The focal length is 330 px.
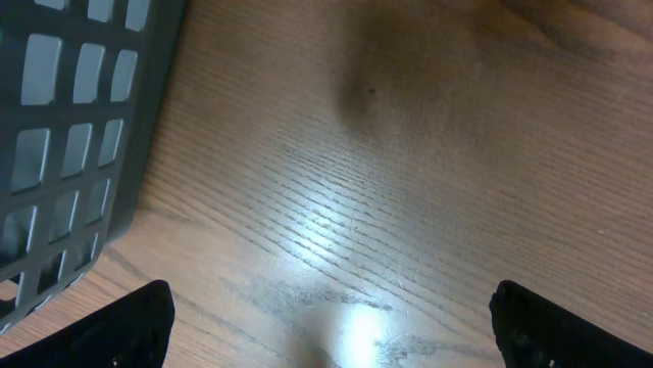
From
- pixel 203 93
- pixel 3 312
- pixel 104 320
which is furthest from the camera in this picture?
pixel 203 93

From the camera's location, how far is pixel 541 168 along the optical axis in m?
0.188

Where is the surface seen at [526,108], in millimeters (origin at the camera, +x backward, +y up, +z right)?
(-183, 42, 110)

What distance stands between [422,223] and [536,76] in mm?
103

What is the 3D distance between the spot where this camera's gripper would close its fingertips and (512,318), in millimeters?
48

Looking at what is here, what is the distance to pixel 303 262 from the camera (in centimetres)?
22.8

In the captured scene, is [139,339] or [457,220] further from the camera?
[457,220]

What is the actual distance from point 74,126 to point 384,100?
15.7 centimetres

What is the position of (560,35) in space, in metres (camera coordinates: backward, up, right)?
(-0.172, 0.079, 0.122)

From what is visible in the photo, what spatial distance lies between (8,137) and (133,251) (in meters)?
0.155

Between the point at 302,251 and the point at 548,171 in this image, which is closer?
the point at 548,171

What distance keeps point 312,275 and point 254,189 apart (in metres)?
0.071

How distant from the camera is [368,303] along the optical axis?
0.227 meters

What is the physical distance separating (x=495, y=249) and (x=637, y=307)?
88 millimetres

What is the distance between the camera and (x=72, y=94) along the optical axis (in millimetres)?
137

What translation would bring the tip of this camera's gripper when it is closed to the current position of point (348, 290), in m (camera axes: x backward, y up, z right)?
(-0.132, -0.039, 0.014)

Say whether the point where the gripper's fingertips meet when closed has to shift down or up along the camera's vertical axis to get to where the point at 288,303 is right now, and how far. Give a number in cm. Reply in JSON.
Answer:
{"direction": "down", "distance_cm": 5.1}

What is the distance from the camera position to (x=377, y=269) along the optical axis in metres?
0.220

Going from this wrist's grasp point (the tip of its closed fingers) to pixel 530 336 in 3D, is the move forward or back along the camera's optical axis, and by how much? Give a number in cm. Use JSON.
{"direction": "back", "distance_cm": 2.2}

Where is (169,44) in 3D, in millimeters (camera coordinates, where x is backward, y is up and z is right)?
(-200, 85, -97)

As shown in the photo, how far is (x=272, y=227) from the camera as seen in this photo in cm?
22.6

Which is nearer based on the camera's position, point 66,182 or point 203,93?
point 66,182

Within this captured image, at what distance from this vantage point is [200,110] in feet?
0.710

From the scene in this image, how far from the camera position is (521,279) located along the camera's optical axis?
20.5cm

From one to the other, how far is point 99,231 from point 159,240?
0.049 meters

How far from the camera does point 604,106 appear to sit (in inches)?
6.93

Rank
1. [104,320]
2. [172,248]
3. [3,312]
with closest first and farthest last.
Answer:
[104,320] < [3,312] < [172,248]
